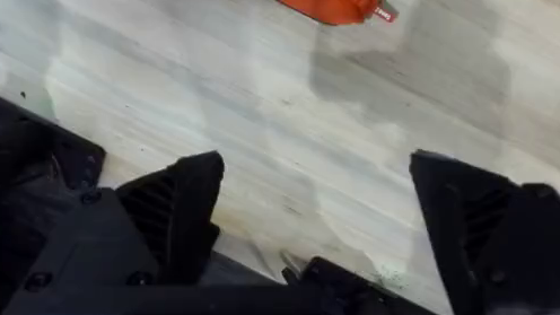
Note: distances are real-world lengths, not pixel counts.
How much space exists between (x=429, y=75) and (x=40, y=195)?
0.52m

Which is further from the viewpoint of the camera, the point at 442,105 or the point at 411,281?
the point at 411,281

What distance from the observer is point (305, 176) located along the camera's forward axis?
1.630 feet

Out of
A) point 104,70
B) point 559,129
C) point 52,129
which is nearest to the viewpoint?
point 559,129

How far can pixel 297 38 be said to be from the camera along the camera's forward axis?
1.413 ft

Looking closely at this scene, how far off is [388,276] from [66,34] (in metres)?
0.49

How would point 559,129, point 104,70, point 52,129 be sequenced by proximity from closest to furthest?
point 559,129 < point 104,70 < point 52,129

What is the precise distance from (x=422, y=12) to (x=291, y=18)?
0.13 meters

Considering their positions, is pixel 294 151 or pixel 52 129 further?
pixel 52 129

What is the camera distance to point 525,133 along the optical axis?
41.6cm

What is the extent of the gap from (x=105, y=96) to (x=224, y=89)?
0.494 feet

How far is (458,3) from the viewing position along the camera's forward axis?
38.0 centimetres

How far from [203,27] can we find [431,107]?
261mm

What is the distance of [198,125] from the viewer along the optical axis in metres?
0.50

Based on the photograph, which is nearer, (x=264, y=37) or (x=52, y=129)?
(x=264, y=37)

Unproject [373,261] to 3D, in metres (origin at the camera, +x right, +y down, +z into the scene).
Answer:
(0.119, 0.132, 0.527)

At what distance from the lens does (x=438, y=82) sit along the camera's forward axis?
41.6cm

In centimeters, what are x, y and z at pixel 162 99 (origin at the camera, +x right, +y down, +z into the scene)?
(-13.8, -6.8, 49.7)

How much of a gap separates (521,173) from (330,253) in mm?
247

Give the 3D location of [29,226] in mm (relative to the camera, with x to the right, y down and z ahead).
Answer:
(-346, 95, 611)

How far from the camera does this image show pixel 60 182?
1.860 feet

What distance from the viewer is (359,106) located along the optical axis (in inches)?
17.56

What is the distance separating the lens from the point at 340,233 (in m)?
0.52
